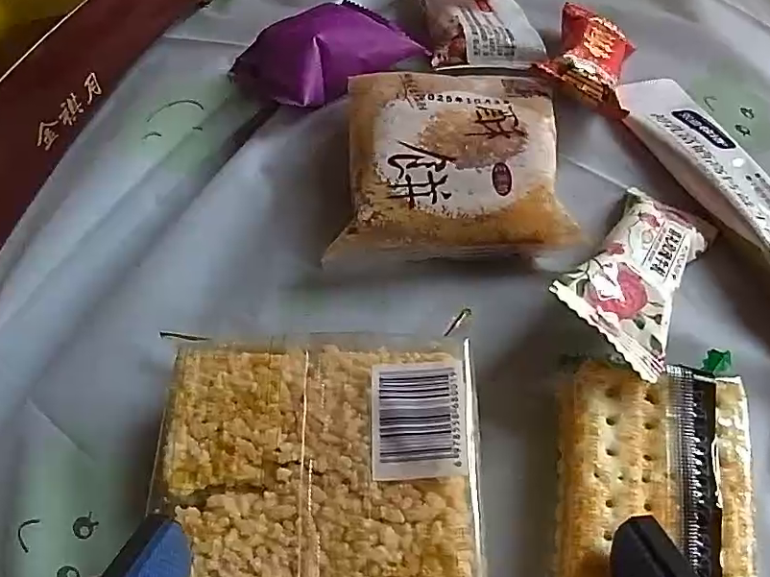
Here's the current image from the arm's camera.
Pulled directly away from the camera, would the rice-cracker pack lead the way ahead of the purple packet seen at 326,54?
no
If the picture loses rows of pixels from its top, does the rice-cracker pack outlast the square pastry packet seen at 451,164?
yes
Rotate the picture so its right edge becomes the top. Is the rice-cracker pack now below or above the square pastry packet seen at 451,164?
below
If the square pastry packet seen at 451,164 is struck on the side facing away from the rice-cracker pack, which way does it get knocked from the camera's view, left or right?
left
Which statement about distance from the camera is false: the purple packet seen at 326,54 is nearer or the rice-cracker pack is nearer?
the purple packet is nearer
